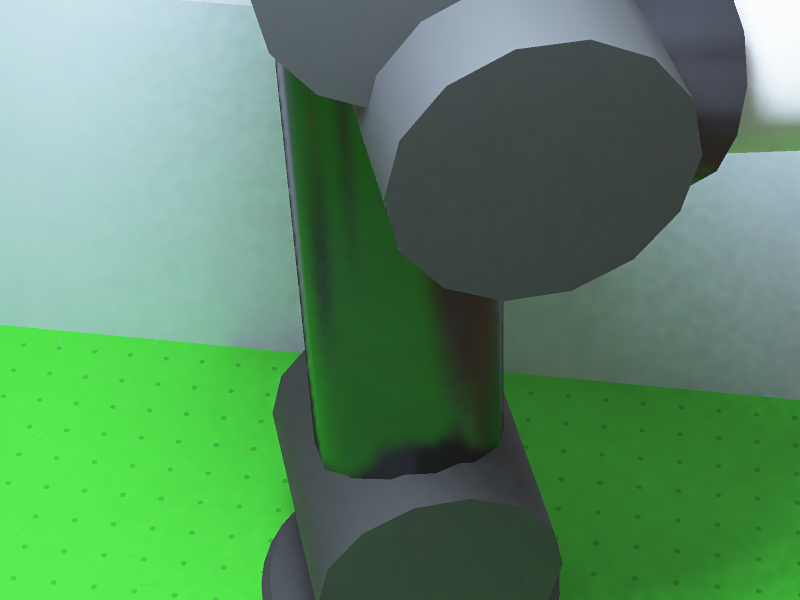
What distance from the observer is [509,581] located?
76.9 centimetres

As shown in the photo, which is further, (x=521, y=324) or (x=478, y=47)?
(x=521, y=324)

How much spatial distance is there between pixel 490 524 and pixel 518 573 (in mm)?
36

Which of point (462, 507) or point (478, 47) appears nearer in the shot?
point (478, 47)

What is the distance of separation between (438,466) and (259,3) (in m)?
0.24

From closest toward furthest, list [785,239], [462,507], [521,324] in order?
[462,507]
[785,239]
[521,324]

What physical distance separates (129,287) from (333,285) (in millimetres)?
319

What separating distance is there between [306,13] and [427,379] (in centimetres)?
18.5

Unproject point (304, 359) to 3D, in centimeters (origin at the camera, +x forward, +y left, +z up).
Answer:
(80.8, 4.1, -2.5)

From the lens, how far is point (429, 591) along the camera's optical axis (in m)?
0.76

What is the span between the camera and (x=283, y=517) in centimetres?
90.9

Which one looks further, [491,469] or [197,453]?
[197,453]

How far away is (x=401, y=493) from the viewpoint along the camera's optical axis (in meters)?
0.73

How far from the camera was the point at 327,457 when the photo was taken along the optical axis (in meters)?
0.76

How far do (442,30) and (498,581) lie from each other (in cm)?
28.1

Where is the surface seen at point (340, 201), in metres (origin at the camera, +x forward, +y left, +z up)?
(0.649, 0.020, 0.034)

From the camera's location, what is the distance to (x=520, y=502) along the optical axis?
74.2cm

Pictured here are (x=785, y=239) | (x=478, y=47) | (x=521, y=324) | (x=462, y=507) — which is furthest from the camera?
(x=521, y=324)

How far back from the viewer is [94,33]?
87.0 cm

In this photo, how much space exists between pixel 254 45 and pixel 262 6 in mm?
307

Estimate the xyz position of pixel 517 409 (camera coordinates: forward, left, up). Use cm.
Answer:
(96.3, -6.0, -5.6)

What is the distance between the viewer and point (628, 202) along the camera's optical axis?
1.959ft

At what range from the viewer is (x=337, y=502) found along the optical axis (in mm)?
750
